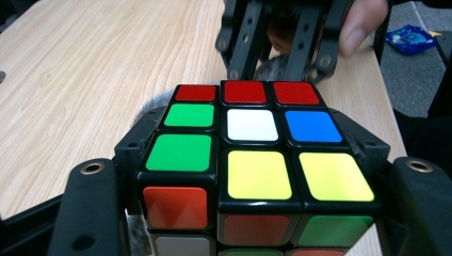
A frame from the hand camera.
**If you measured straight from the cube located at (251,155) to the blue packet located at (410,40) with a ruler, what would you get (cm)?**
148.0 centimetres

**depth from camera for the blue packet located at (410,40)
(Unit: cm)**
114.6 centimetres

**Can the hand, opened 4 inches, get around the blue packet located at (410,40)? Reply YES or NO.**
NO

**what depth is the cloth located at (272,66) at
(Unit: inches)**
5.6 inches

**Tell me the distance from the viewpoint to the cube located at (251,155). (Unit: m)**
0.073 metres

